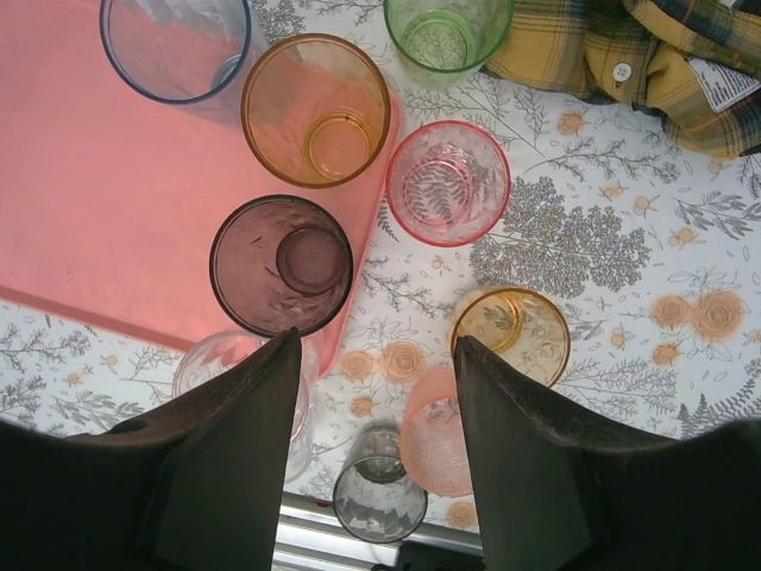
Query: Would it be wrong to say the part of the plaid cloth near x=566, y=46 is in the left half of the picture?
1: yes
2: no
Result: 1
Query: Is the salmon-pink tray near x=120, y=184 closer to the right or left edge of the photo?
1: right
2: left
Result: 2
